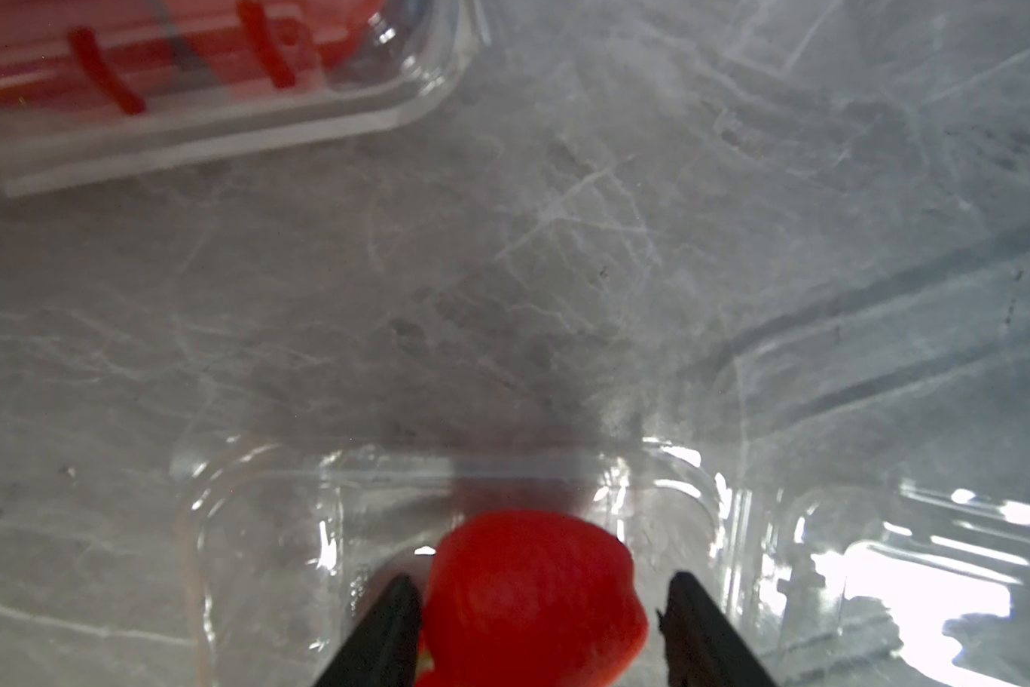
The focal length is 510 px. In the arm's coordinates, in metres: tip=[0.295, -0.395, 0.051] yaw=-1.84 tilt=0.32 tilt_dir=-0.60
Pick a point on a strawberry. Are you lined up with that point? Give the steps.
Strawberry: pixel (536, 622)
Spot straight below the gripper: (547, 602)
Error right in the picture ≈ -0.003 m
Error up in the picture ≈ 0.002 m
Picture right, in the arm's axes = (cos(yaw), sin(yaw)) = (cos(-1.84), sin(-1.84)) = (-0.266, -0.964)
Picture up, in the arm's axes = (-sin(yaw), cos(yaw)) = (0.964, -0.266)
Move = error right × picture right + error up × picture up = -0.003 × (-0.266, -0.964) + 0.002 × (0.964, -0.266) = (0.003, 0.002) m
New position = tip + move = (0.295, -0.395) + (0.003, 0.002) = (0.298, -0.393) m
Length of the move = √(0.003² + 0.002²) = 0.004 m
Lined up (within 0.02 m)? 0.004 < 0.02, so yes
